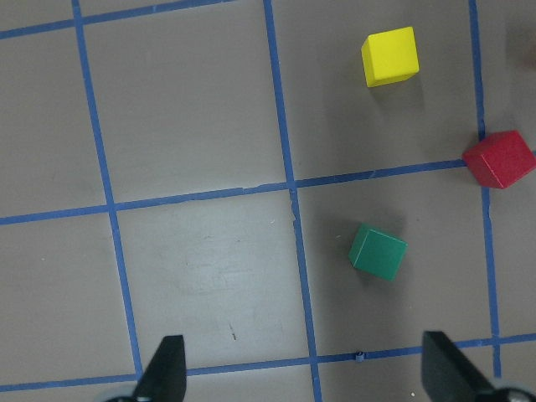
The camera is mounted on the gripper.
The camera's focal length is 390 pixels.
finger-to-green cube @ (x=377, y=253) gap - 0.313 meters
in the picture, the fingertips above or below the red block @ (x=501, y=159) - below
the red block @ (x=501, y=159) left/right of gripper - right
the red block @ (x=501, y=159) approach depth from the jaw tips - 0.288 meters
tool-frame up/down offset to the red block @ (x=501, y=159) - up: 0.074 meters
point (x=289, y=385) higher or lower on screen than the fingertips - lower
